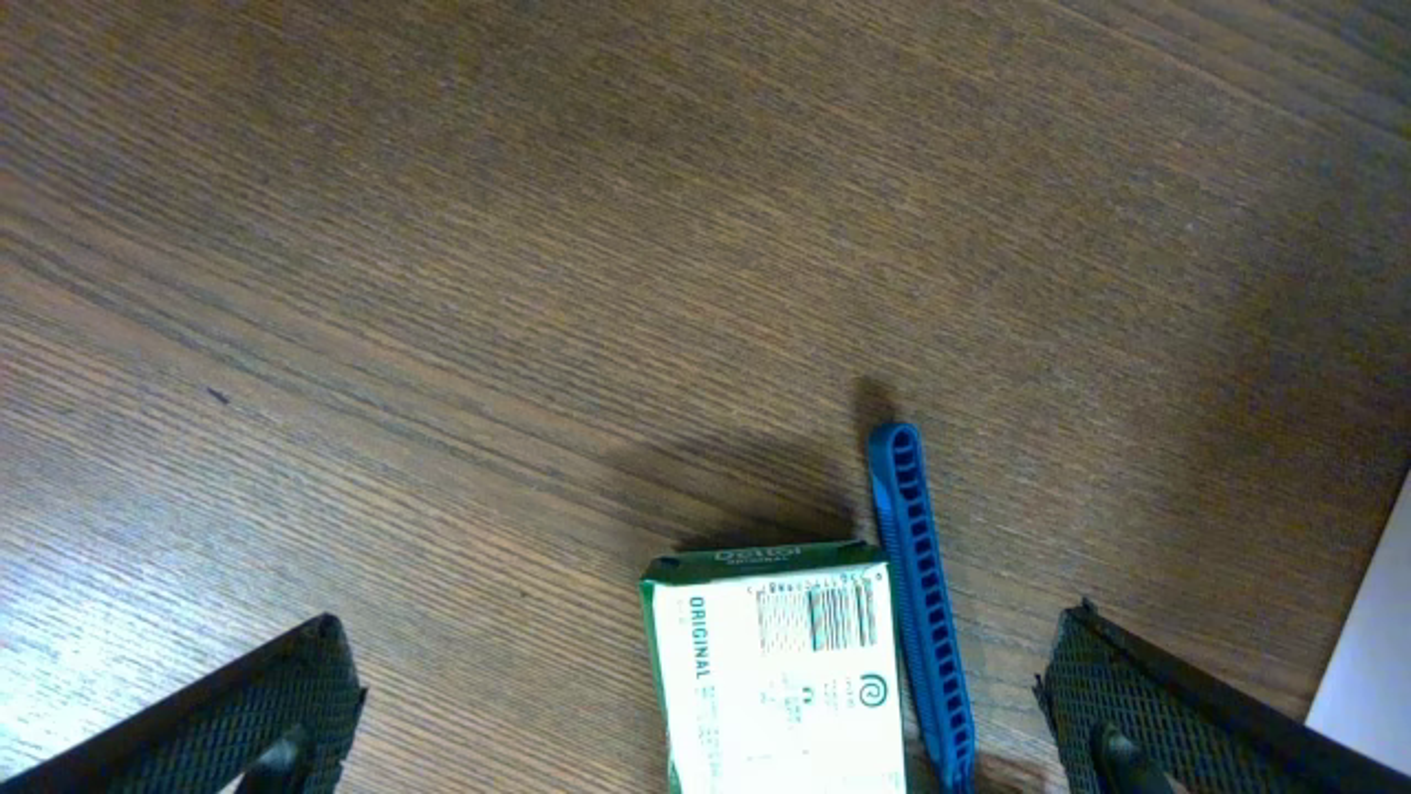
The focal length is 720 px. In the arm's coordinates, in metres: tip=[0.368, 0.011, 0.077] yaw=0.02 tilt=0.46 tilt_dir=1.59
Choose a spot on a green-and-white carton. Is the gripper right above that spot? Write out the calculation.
Green-and-white carton: pixel (772, 638)
Where the gripper would land: (704, 537)
Gap right in the image ≈ 0.016 m
Gap up in the image ≈ -0.017 m
Image right, in the arm's axes = (cos(yaw), sin(yaw)) = (cos(0.02), sin(0.02)) = (1.000, 0.020)
Image up, in the arm's axes = (-sin(yaw), cos(yaw)) = (-0.020, 1.000)
Move = gap right × image right + gap up × image up = 0.016 × (1.000, 0.020) + (-0.017) × (-0.020, 1.000) = (0.016, -0.017) m
New position = tip + move = (0.368, 0.011) + (0.016, -0.017) = (0.384, -0.006) m
Length of the move = √(0.016² + (-0.017)²) = 0.023 m
Lined up (within 0.02 m)? 0.023 ≥ 0.02, so no
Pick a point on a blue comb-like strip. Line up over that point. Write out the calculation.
Blue comb-like strip: pixel (894, 442)
Where the gripper would land: (704, 537)
Gap right in the image ≈ 0.046 m
Gap up in the image ≈ 0.024 m
Image right, in the arm's axes = (cos(yaw), sin(yaw)) = (cos(0.02), sin(0.02)) = (1.000, 0.020)
Image up, in the arm's axes = (-sin(yaw), cos(yaw)) = (-0.020, 1.000)
Move = gap right × image right + gap up × image up = 0.046 × (1.000, 0.020) + 0.024 × (-0.020, 1.000) = (0.046, 0.025) m
New position = tip + move = (0.368, 0.011) + (0.046, 0.025) = (0.414, 0.036) m
Length of the move = √(0.046² + 0.025²) = 0.052 m
Lined up to begin with (within 0.02 m)? 0.052 ≥ 0.02, so no
